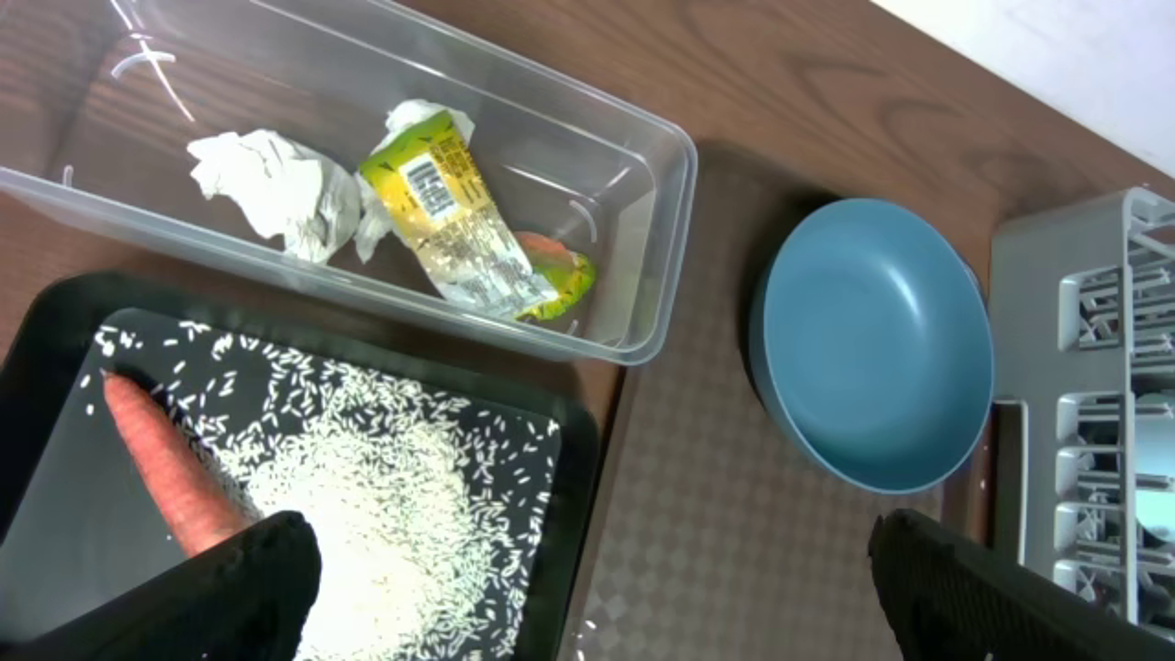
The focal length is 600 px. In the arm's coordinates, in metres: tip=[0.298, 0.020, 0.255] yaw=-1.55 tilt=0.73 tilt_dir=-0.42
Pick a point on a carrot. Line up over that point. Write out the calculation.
Carrot: pixel (206, 520)
Spot straight below the gripper: (424, 472)
Gap right in the picture ≈ -0.101 m
Gap up in the picture ≈ -0.022 m
Picture right, in the arm's axes = (cos(yaw), sin(yaw)) = (cos(-1.55), sin(-1.55)) = (0.021, -1.000)
Picture up, in the arm's axes = (-sin(yaw), cos(yaw)) = (1.000, 0.021)
Move = gap right × picture right + gap up × picture up = -0.101 × (0.021, -1.000) + (-0.022) × (1.000, 0.021) = (-0.024, 0.101) m
New position = tip + move = (0.298, 0.020) + (-0.024, 0.101) = (0.274, 0.121) m
Length of the move = √((-0.024)² + 0.101²) = 0.104 m
Lined up before the move (within 0.02 m)? 0.104 ≥ 0.02, so no
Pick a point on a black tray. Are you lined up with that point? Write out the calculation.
Black tray: pixel (83, 300)
Spot straight below the gripper: (424, 472)
Gap right in the picture ≈ -0.170 m
Gap up in the picture ≈ 0.084 m
Picture right, in the arm's axes = (cos(yaw), sin(yaw)) = (cos(-1.55), sin(-1.55)) = (0.021, -1.000)
Picture up, in the arm's axes = (-sin(yaw), cos(yaw)) = (1.000, 0.021)
Move = gap right × picture right + gap up × picture up = -0.170 × (0.021, -1.000) + 0.084 × (1.000, 0.021) = (0.080, 0.172) m
New position = tip + move = (0.298, 0.020) + (0.080, 0.172) = (0.378, 0.192) m
Length of the move = √(0.080² + 0.172²) = 0.190 m
Lined up (within 0.02 m)? 0.190 ≥ 0.02, so no
